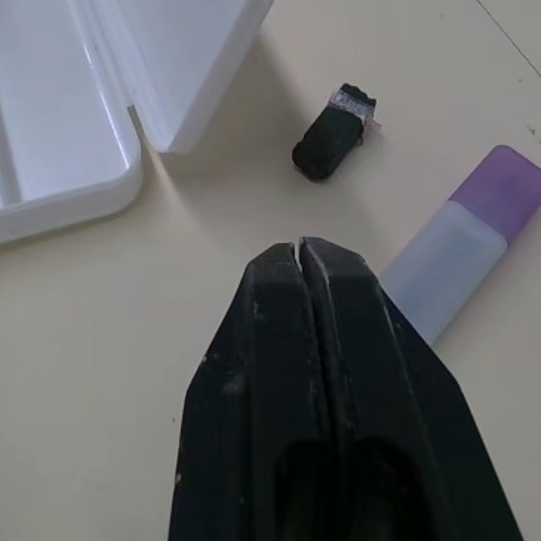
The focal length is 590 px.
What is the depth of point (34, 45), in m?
0.234
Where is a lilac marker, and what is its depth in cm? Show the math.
Position in the image: (449, 258)
Edge pixels: (435, 215), (494, 263)
Apparent span = √((494 - 435)² + (263 - 215)²) = 76 px
Real span ≈ 2.5 cm
Distance = focal length × real span / apparent span = 590 × 2.5 / 76 = 19.4 cm
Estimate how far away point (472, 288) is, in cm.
19.1
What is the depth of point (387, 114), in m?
0.240
